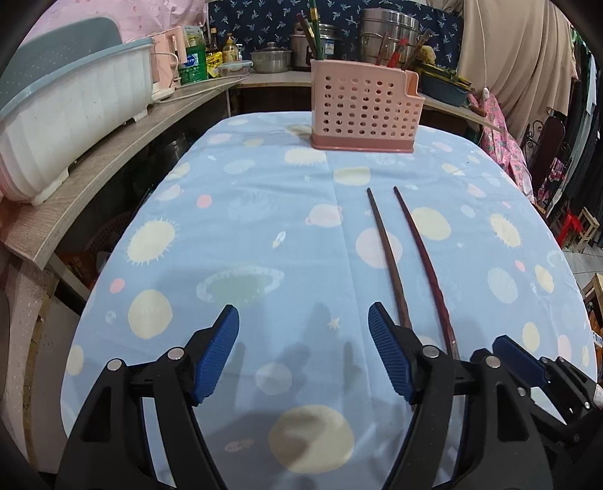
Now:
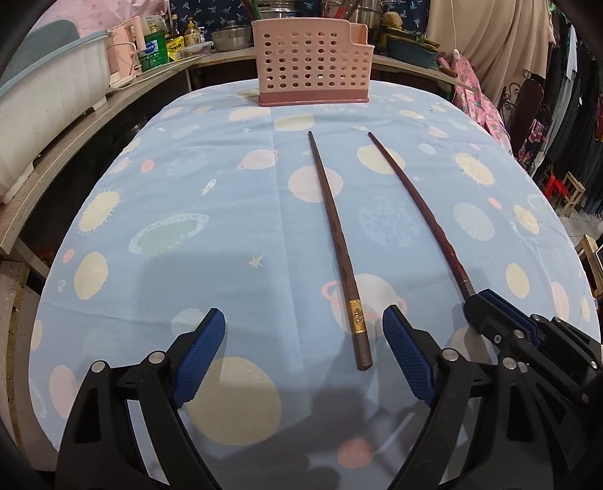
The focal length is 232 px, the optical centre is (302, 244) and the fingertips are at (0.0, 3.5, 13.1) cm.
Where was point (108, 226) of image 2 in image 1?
[165, 263]
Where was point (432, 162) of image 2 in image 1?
[472, 225]
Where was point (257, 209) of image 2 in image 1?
[330, 270]
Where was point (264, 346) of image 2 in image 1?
[338, 396]
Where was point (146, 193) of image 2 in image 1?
[207, 233]
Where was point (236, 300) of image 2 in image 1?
[315, 357]
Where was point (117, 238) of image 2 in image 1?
[179, 278]
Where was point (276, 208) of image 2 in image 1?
[347, 272]
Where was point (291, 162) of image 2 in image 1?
[355, 222]
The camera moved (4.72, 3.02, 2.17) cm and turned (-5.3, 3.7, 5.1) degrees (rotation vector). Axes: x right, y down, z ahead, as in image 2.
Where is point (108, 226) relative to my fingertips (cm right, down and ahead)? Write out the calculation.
Match in image 1: (165, 263)
Lens distortion: too large to triangulate
Depth ≈ 16.9 cm
Right of the camera ≈ -19.1 cm
Down from the camera ≈ -1.7 cm
From the fingertips = (right, down, depth) − fingertips = (-19.1, -1.7, 16.9) − (0.0, 3.5, 13.1) = (-19.1, -5.2, 3.8) cm
Between the fingers? no
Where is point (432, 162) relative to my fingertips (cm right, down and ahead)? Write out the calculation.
Match in image 1: (472, 225)
Lens distortion: too large to triangulate
Depth ≈ 22.2 cm
Right of the camera ≈ 14.9 cm
Down from the camera ≈ -9.3 cm
From the fingertips = (right, down, depth) − fingertips = (14.9, -9.3, 22.2) − (0.0, 3.5, 13.1) = (14.9, -12.8, 9.1) cm
Between the fingers? no
